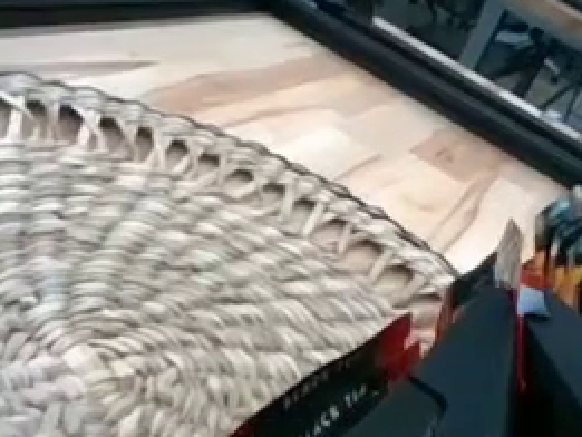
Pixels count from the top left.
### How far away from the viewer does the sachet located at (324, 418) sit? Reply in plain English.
That's 13.1cm.

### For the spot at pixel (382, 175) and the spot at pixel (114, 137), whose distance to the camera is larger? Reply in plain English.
The spot at pixel (382, 175) is further.

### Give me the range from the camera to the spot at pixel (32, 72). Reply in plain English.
Looks like 37.1cm.

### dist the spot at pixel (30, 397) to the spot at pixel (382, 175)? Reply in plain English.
Around 25.9cm, point to point.

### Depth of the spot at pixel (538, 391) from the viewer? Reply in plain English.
8.1cm, roughly.

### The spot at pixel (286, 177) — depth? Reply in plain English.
Estimated at 36.4cm.

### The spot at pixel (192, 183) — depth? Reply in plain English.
It's roughly 32.4cm from the lens.

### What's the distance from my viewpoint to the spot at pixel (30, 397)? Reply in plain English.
About 20.4cm from the camera.

